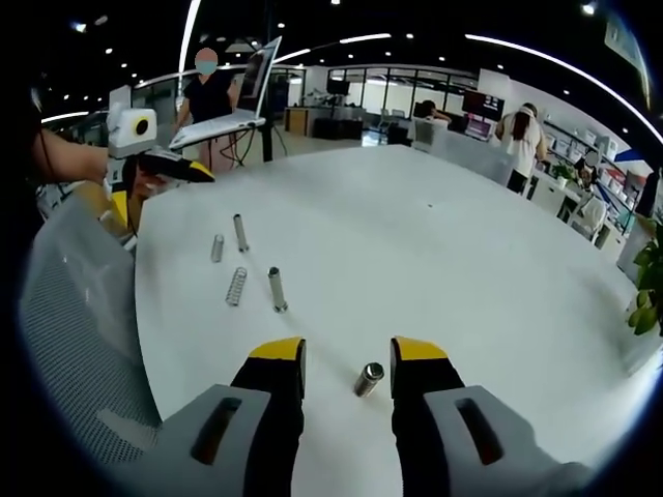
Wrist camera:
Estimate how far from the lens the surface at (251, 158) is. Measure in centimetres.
290.8 centimetres
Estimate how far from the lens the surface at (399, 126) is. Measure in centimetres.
434.5 centimetres
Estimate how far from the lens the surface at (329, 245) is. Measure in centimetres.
33.1 centimetres
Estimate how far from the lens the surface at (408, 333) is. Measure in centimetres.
21.6 centimetres
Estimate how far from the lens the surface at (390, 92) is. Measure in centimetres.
486.4 centimetres
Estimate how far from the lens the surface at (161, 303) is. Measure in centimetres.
20.3 centimetres
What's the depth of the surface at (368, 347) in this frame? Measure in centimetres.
20.3 centimetres
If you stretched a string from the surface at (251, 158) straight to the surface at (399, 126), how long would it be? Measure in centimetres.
332.2 centimetres
